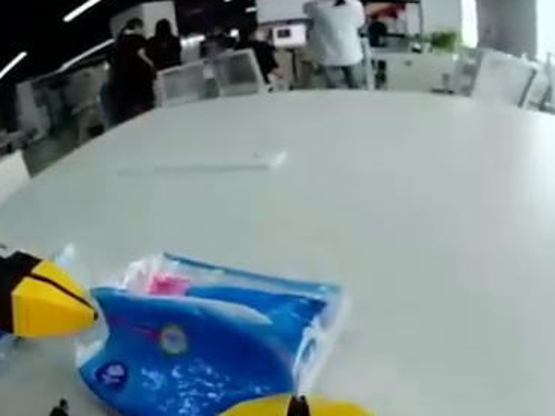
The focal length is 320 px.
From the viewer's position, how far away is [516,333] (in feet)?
0.474

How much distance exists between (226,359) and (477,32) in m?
5.846

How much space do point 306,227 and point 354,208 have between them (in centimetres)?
5.5

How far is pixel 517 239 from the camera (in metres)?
0.220

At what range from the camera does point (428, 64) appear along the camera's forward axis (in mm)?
2576

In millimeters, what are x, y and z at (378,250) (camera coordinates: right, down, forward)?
(78, 31, 236)

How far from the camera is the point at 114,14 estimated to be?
12.862 feet

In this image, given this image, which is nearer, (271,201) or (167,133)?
(271,201)

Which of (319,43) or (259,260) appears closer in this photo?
(259,260)

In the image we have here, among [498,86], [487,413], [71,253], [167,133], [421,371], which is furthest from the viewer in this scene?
[498,86]

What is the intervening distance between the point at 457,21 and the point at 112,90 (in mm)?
5005

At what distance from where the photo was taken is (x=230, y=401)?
122 millimetres

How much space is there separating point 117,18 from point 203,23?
2074 millimetres

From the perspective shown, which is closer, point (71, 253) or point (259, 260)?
point (259, 260)

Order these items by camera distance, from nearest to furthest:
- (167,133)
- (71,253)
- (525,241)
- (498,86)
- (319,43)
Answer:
1. (525,241)
2. (71,253)
3. (167,133)
4. (498,86)
5. (319,43)

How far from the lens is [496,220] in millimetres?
248

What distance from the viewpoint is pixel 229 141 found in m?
0.541

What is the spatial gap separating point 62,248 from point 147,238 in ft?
0.415

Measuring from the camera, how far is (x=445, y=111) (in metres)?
0.610

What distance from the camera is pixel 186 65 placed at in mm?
2731

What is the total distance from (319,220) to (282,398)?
198 millimetres

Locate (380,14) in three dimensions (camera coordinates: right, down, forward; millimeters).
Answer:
(1592, -3217, 4335)

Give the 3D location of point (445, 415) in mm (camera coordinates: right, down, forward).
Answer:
(82, 98, 115)
